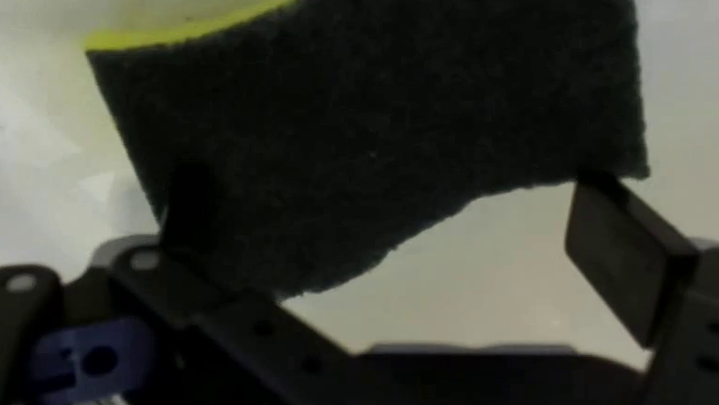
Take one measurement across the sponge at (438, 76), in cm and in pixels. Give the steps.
True size ≈ 11.3 cm
Edge pixels: (141, 182), (633, 7)
Size in pixels = sqrt((633 - 141)^2 + (182 - 7)^2) = 522 px
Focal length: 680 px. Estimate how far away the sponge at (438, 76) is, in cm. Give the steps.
Distance = focal length * true size / size in pixels = 680 * 11.3 / 522 = 14.7 cm
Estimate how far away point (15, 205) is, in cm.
17.7
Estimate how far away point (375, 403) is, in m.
0.07
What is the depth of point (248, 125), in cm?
15.0
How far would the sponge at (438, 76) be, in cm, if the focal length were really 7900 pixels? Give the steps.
Distance = focal length * true size / size in pixels = 7900 * 11.3 / 522 = 171.0 cm
